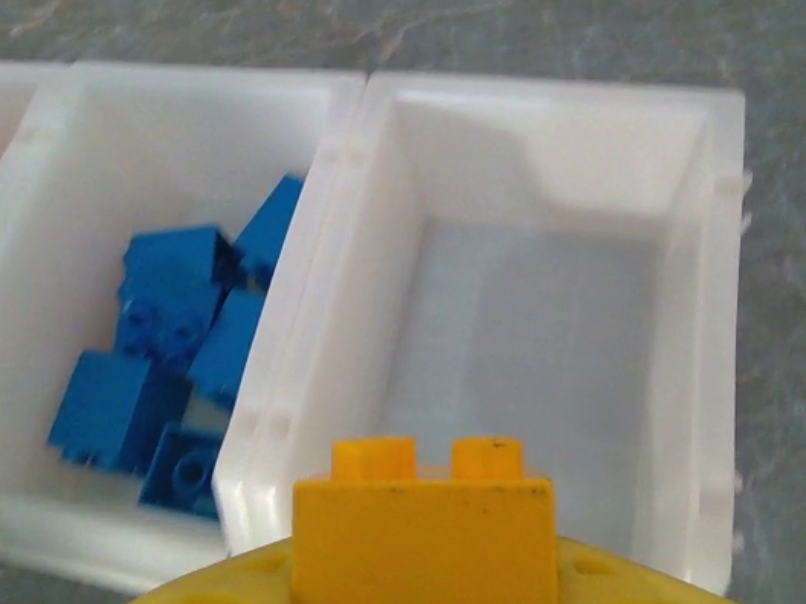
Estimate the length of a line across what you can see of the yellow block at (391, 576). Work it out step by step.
Actual size: about 3.0 cm
Endpoints: (293, 576), (556, 576)
Size in pixels = 556 - 293 = 263 px
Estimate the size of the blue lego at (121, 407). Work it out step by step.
Actual size: about 4.2 cm
Endpoints: (99, 466), (141, 359)
Size in pixels = sqrt((141 - 99)^2 + (466 - 359)^2) = 115 px
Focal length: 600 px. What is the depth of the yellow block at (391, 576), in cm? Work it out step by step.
Depth = focal length * actual size / size in pixels = 600 * 3.0 / 263 = 6.8 cm
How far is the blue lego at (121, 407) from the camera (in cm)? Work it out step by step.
Depth = focal length * actual size / size in pixels = 600 * 4.2 / 115 = 21.9 cm
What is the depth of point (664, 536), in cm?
16.0
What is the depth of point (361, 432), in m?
0.22
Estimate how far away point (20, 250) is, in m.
0.21
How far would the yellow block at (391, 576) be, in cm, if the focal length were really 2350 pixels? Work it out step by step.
Depth = focal length * actual size / size in pixels = 2350 * 3.0 / 263 = 26.8 cm
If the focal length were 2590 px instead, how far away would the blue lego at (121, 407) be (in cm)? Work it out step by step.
Depth = focal length * actual size / size in pixels = 2590 * 4.2 / 115 = 94.6 cm
